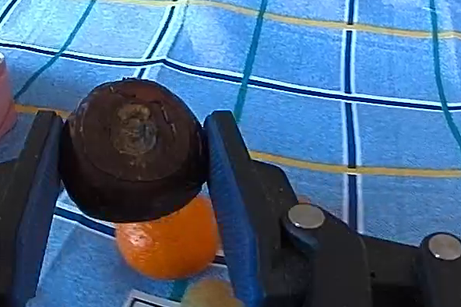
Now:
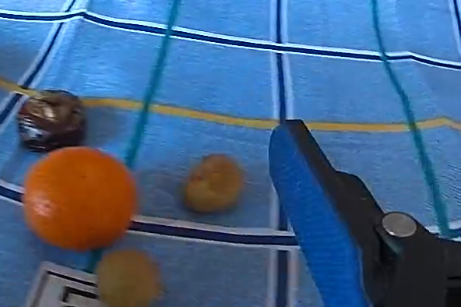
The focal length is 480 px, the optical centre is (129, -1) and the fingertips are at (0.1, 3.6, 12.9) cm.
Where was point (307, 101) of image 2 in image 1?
[374, 148]
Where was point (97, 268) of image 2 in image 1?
[183, 296]
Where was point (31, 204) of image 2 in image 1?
[124, 235]
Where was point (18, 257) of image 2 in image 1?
[107, 285]
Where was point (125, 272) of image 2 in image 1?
[208, 300]
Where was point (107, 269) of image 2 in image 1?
[191, 298]
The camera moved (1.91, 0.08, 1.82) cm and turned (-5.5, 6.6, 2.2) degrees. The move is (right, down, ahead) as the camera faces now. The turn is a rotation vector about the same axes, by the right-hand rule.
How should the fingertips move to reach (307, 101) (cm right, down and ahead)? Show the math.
Match in image 1: (374, 148)
Lens distortion: too large to triangulate
Depth by eye ≈ 26.8 cm
Right of the camera ≈ 10.7 cm
Down from the camera ≈ 6.1 cm
From the fingertips = (right, down, depth) - fingertips = (10.7, 6.1, 26.8) - (0.1, 3.6, 12.9) = (10.6, 2.5, 13.9) cm
Between the fingers? no
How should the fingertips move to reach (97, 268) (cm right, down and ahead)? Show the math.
Match in image 1: (183, 296)
Lens distortion: too large to triangulate
Depth by eye ≈ 16.0 cm
Right of the camera ≈ -1.2 cm
Down from the camera ≈ 10.1 cm
From the fingertips = (right, down, depth) - fingertips = (-1.2, 10.1, 16.0) - (0.1, 3.6, 12.9) = (-1.3, 6.5, 3.1) cm
Between the fingers? no
